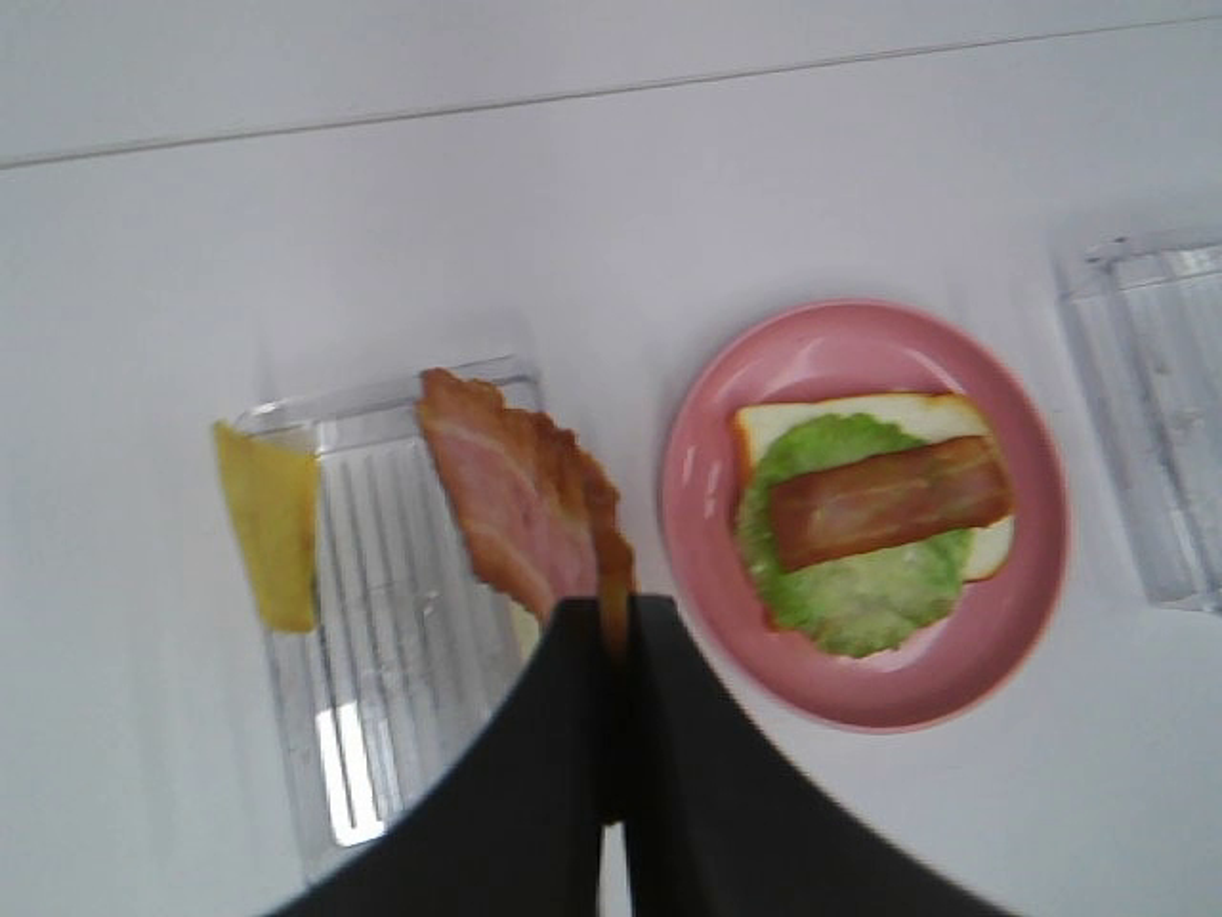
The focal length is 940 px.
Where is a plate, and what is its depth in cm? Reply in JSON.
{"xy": [837, 348], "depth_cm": 49.7}
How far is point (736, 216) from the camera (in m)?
0.516
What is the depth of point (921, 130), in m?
0.547
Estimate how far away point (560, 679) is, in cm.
9.5
